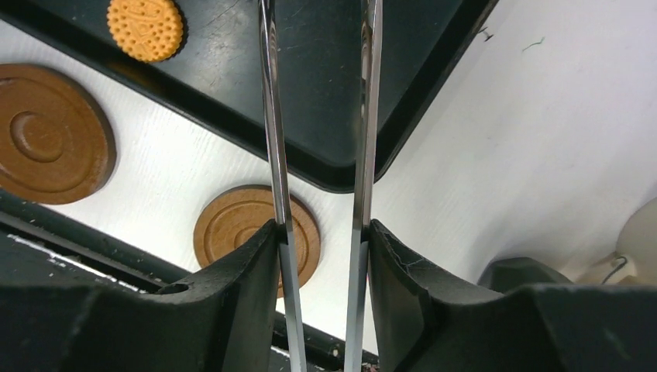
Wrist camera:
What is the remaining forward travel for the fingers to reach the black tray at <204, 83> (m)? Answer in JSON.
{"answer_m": 0.137}

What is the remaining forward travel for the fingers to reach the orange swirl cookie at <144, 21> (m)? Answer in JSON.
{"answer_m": 0.148}

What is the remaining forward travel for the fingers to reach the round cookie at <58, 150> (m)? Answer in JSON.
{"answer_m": 0.106}

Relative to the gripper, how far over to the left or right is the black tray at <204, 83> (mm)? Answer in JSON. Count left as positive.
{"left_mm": 90}

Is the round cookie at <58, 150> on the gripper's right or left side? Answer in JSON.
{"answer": "left"}

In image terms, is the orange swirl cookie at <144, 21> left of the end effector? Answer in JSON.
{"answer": true}

